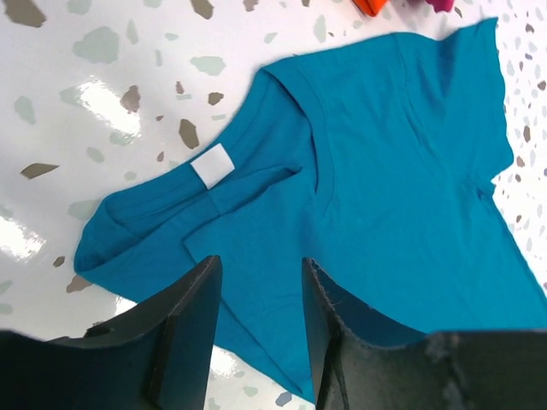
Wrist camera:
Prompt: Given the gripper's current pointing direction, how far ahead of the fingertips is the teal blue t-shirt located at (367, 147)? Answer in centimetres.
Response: 16.4 centimetres.

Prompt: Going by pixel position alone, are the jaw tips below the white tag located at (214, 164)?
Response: Yes.

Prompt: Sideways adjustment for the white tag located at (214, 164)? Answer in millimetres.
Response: Left: 38 millimetres.

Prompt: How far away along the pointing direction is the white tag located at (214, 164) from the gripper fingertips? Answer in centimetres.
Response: 10.2 centimetres.

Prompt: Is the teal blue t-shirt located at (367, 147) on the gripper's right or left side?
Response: Right.

